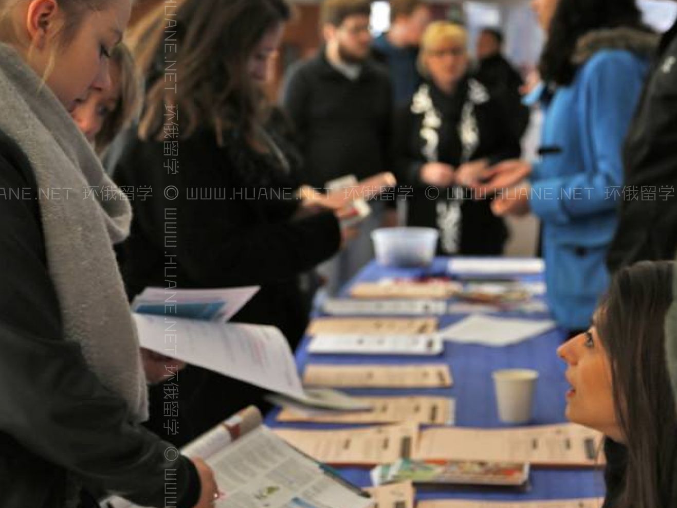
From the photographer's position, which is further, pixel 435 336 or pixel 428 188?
pixel 428 188

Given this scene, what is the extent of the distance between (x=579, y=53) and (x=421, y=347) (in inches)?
33.7

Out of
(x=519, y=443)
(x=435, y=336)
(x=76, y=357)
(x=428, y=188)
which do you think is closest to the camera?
(x=76, y=357)

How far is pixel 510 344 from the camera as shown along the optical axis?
2.45 m

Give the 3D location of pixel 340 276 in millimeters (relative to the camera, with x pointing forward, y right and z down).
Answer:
(4884, 9, 108)

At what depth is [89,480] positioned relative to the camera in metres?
1.04

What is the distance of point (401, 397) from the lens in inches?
79.9

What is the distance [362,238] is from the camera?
16.5 feet

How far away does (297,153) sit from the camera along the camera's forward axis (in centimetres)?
232

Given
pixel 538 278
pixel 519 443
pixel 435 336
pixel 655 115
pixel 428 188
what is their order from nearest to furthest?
pixel 519 443 → pixel 655 115 → pixel 435 336 → pixel 538 278 → pixel 428 188

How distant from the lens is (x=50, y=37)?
1.04m

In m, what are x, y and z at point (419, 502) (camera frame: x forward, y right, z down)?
(1.49, 0.12, 0.36)

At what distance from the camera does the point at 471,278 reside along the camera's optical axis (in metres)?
3.37

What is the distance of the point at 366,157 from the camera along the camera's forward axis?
4.79 metres

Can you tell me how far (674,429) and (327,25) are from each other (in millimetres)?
3992

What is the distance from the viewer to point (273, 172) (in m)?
2.02

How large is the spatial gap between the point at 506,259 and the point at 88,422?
288 centimetres

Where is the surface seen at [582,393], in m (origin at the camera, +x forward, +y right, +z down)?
(1.15, 0.28, 0.16)

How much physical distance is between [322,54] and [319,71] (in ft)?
0.27

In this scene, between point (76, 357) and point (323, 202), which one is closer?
point (76, 357)

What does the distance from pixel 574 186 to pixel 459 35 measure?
2.52 metres

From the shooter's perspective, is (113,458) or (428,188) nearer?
(113,458)

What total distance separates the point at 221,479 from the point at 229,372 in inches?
9.2
